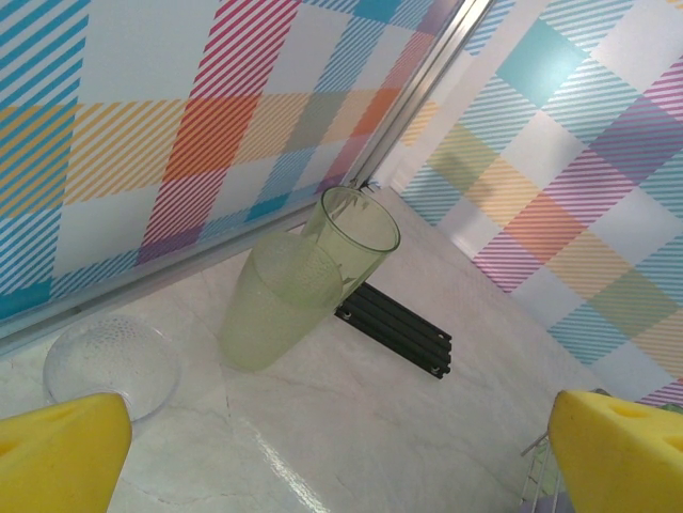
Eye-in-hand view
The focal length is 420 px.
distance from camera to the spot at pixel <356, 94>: 0.555 meters.
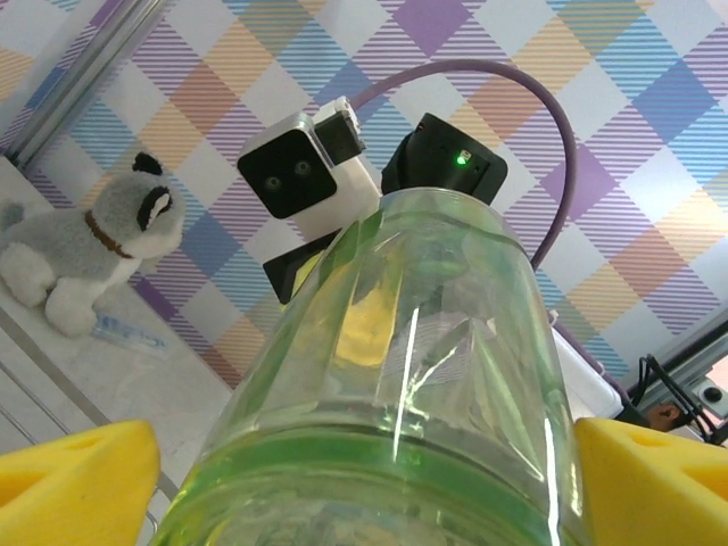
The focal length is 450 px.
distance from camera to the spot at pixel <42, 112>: 0.740 meters.
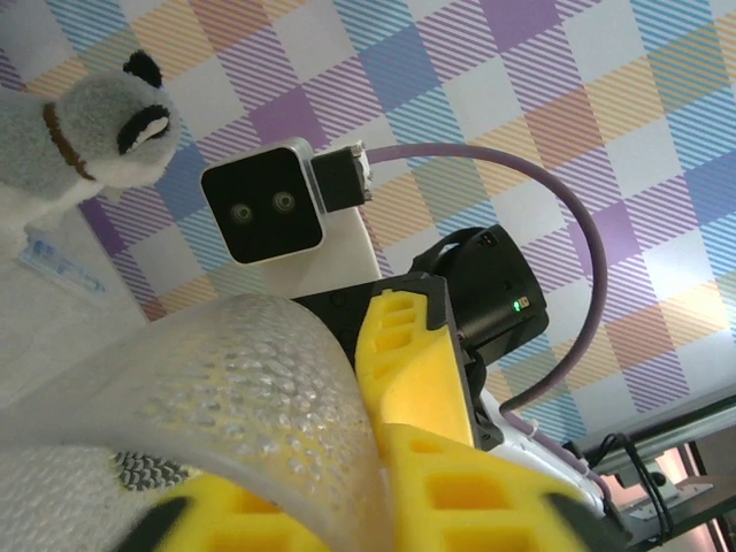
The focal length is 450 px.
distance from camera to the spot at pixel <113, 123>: 0.404 meters.
